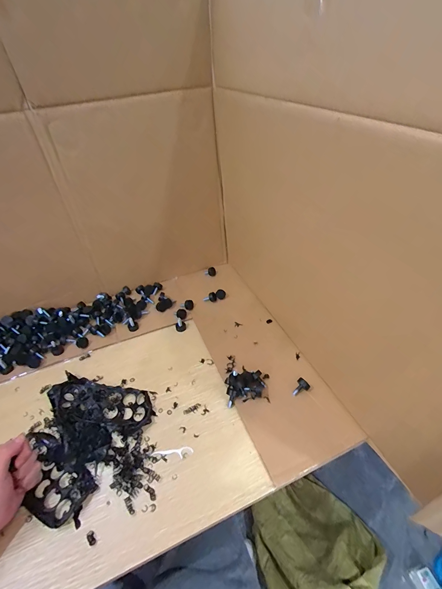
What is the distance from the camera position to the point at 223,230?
80.2cm

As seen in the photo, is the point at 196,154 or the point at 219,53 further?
the point at 196,154

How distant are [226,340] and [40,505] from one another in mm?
417

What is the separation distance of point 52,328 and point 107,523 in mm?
446

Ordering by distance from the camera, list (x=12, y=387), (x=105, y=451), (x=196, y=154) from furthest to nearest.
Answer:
(x=196, y=154) > (x=12, y=387) > (x=105, y=451)

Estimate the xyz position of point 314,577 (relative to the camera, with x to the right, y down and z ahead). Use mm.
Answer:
(237, 718, 745)

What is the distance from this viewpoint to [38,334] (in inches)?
27.49

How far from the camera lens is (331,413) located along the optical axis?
51.3 cm

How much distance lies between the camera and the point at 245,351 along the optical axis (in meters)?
0.637

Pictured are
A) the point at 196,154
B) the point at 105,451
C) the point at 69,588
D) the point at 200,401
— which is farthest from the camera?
the point at 196,154

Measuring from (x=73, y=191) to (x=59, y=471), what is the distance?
0.553 meters

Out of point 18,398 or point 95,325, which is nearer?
point 18,398

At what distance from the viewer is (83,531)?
0.422 metres

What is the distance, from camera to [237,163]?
678mm

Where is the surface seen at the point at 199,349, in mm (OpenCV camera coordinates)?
(-47, 121, 651)

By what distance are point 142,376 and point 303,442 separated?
332 mm

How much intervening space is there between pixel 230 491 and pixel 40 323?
0.564m

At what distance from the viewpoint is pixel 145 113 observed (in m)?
0.613

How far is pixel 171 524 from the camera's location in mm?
421

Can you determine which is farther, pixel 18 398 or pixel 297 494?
pixel 297 494

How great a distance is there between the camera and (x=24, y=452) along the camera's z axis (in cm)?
44.8

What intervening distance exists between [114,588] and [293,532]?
52.7 centimetres

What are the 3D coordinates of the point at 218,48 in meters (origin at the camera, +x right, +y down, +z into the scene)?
(-0.005, -0.467, 0.558)
